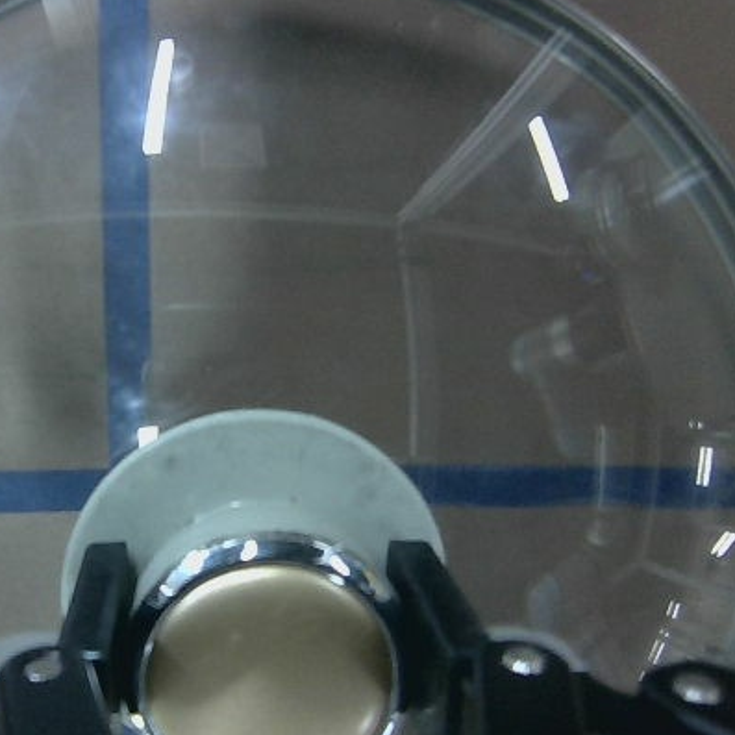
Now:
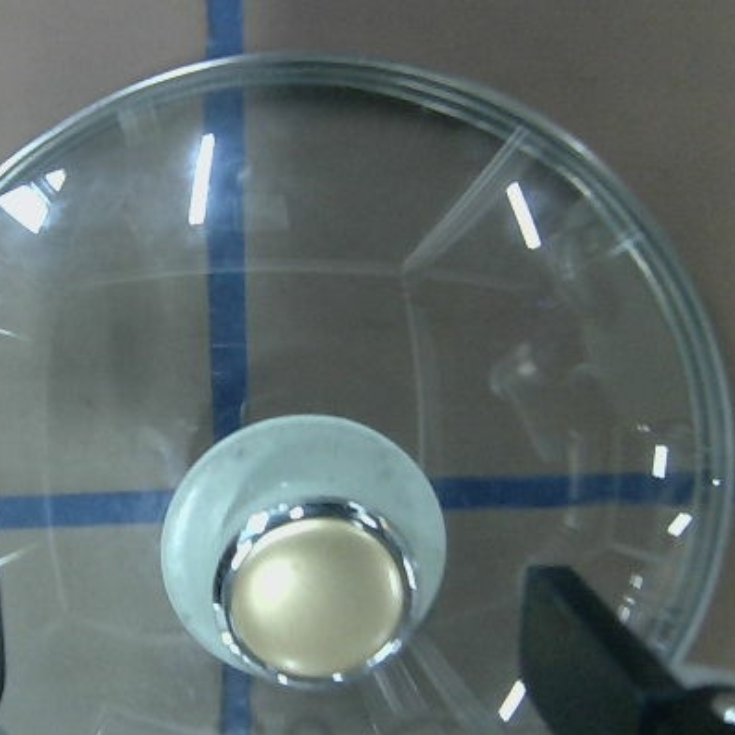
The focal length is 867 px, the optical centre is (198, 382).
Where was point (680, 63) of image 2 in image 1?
out of view
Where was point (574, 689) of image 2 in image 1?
on the gripper
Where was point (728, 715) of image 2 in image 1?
on the gripper
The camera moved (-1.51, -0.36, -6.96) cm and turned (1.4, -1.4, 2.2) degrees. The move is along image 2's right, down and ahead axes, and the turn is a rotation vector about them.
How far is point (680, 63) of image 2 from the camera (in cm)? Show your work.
Match in image 1: out of view, so can't triangulate
Estimated depth ≈ 24.6 cm
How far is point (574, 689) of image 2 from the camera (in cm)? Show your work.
Match in image 1: it moves with the camera, so can't triangulate
Estimated depth ≈ 12.4 cm
